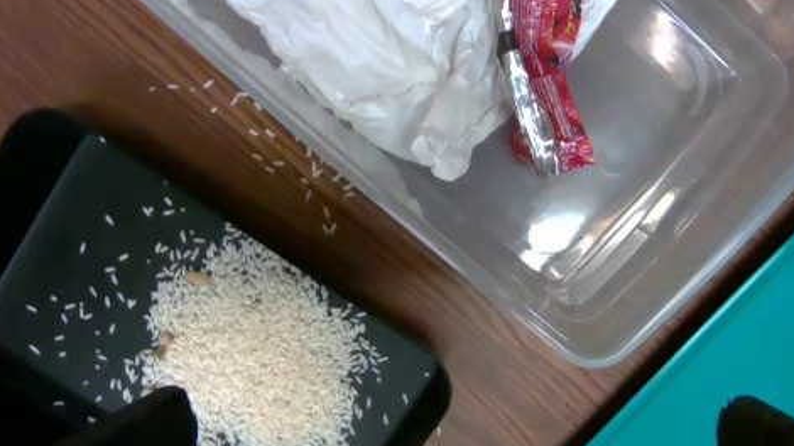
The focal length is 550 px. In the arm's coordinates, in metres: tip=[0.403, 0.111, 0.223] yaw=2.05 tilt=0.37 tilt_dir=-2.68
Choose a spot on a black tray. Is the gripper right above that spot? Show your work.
Black tray: pixel (38, 223)
Spot straight below the gripper: (455, 250)
Gap right in the picture: about -0.247 m
Gap up in the picture: about 0.012 m
Picture right, in the arm's axes = (cos(yaw), sin(yaw)) = (cos(2.05), sin(2.05)) = (-0.461, 0.887)
Picture up, in the arm's axes = (-sin(yaw), cos(yaw)) = (-0.887, -0.461)
Move = gap right * picture right + gap up * picture up = -0.247 * (-0.461, 0.887) + 0.012 * (-0.887, -0.461) = (0.103, -0.225) m
New position = tip + move = (0.403, 0.111) + (0.103, -0.225) = (0.506, -0.114) m
Distance to move = sqrt(0.103^2 + (-0.225)^2) = 0.247 m
Lined up (within 0.02 m)? 0.247 >= 0.02, so no
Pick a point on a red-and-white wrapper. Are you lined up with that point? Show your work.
Red-and-white wrapper: pixel (543, 54)
Spot straight below the gripper: (455, 250)
Gap right in the picture: about 0.041 m
Gap up in the picture: about 0.103 m
Picture right, in the arm's axes = (cos(yaw), sin(yaw)) = (cos(2.05), sin(2.05)) = (-0.461, 0.887)
Picture up, in the arm's axes = (-sin(yaw), cos(yaw)) = (-0.887, -0.461)
Move = gap right * picture right + gap up * picture up = 0.041 * (-0.461, 0.887) + 0.103 * (-0.887, -0.461) = (-0.110, -0.011) m
New position = tip + move = (0.403, 0.111) + (-0.110, -0.011) = (0.293, 0.100) m
Distance to move = sqrt((-0.110)^2 + (-0.011)^2) = 0.111 m
Lined up (within 0.02 m)? 0.111 >= 0.02, so no
